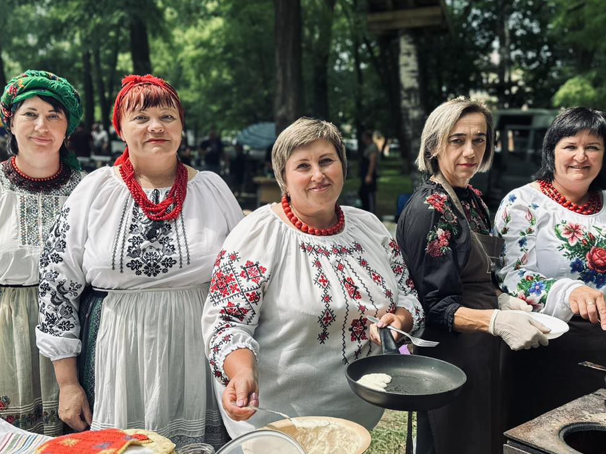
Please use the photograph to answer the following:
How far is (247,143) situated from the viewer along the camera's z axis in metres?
19.8

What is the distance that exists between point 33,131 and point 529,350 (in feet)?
7.73

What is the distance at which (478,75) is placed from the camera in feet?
79.5

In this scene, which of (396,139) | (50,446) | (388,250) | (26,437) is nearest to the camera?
(50,446)

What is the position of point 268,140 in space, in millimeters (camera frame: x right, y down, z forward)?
(-1012, -2561, 19690)

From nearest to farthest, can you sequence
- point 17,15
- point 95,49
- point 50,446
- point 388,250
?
point 50,446
point 388,250
point 95,49
point 17,15

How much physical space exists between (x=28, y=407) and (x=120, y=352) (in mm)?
582

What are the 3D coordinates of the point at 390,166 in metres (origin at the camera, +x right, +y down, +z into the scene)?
(4.30, -2.97, 32.43)

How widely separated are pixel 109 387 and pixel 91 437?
32.5 inches

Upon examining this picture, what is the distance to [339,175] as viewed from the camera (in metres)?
2.30

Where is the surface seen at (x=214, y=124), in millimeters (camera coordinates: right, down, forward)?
(-3839, -4465, 28915)

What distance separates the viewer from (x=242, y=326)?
2146mm

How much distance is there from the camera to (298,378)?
2.22 m

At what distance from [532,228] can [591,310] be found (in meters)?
0.44

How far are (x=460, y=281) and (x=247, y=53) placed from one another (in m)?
22.7

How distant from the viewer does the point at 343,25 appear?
21944 millimetres

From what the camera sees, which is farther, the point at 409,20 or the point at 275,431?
the point at 409,20

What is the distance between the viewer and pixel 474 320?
98.0 inches

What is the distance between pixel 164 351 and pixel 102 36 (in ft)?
37.7

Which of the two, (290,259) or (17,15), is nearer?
(290,259)

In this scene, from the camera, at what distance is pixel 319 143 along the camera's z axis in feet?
7.37

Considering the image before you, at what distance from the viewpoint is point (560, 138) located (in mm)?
2966
